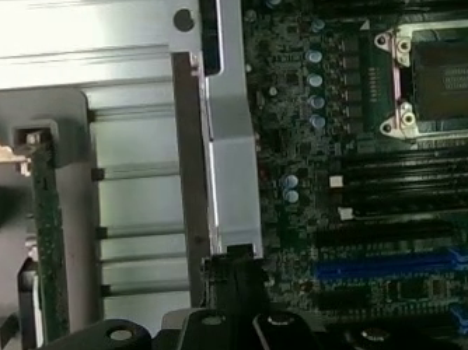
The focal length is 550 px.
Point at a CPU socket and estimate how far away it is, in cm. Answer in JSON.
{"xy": [451, 73], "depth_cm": 35.1}
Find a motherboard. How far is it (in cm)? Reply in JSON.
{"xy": [451, 115], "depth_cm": 35.2}
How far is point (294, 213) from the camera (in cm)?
35.5
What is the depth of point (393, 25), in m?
0.351
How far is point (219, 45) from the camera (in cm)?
21.8
